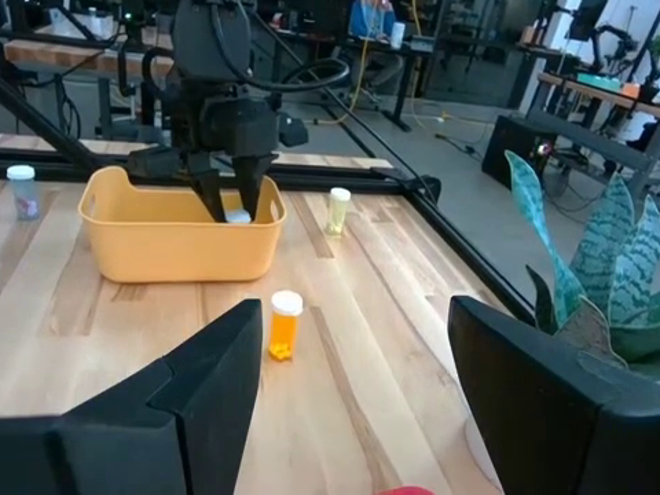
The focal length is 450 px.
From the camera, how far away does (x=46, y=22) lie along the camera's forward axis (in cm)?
159.9

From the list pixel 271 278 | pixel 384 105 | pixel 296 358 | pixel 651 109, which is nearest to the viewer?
pixel 296 358

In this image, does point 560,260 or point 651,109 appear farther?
point 651,109

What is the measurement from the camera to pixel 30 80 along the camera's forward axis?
1.464m

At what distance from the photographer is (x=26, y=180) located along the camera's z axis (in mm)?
507

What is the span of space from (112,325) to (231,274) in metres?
0.124

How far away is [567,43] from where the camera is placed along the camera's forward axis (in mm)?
3714

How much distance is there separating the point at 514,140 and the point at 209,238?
351.0 centimetres

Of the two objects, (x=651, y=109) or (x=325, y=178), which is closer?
(x=325, y=178)

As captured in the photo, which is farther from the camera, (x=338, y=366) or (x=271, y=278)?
(x=271, y=278)

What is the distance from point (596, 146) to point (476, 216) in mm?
1162

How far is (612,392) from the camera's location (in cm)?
6.3

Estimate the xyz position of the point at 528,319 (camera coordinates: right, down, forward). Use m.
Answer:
(0.220, 0.080, 0.500)

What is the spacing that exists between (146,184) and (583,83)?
3613 millimetres

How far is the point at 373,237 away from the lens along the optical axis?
633 millimetres

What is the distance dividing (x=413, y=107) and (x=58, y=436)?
5.411 m

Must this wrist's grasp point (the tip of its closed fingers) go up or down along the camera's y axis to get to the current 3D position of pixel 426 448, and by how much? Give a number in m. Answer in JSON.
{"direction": "down", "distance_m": 0.136}

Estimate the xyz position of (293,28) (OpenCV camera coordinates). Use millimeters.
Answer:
(-305, -1829, 3722)

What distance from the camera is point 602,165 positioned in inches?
141.72

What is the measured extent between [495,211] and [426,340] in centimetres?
278.9

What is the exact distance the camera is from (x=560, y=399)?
2.65 inches

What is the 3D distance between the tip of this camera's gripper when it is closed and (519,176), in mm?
212

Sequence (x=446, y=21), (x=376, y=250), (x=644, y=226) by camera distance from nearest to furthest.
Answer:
(x=644, y=226), (x=376, y=250), (x=446, y=21)

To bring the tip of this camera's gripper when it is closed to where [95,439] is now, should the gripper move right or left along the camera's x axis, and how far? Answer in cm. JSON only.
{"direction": "left", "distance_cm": 3.0}

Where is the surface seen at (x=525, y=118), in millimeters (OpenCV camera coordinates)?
(1539, -1010, 3529)

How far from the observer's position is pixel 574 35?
11.934ft

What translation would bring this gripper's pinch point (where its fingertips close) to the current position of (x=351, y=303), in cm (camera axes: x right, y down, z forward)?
(1.4, 4.3, 38.1)
